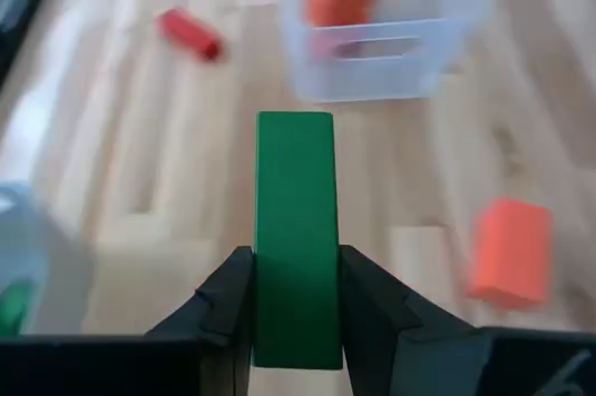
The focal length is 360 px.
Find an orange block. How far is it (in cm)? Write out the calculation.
Location: (513, 244)
Opposite edges: (506, 307), (521, 202)
Apparent size = sqrt((521 - 506)**2 + (307 - 202)**2) = 106 px
Physical size ~ 6.5 cm
Distance = focal length * physical size / apparent size = 360 * 6.5 / 106 = 22.1 cm
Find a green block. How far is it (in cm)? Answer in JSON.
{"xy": [298, 338], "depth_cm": 8.8}
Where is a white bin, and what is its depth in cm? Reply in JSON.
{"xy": [421, 28], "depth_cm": 24.0}
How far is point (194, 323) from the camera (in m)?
0.062
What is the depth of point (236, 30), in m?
0.370
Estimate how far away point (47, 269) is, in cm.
21.0
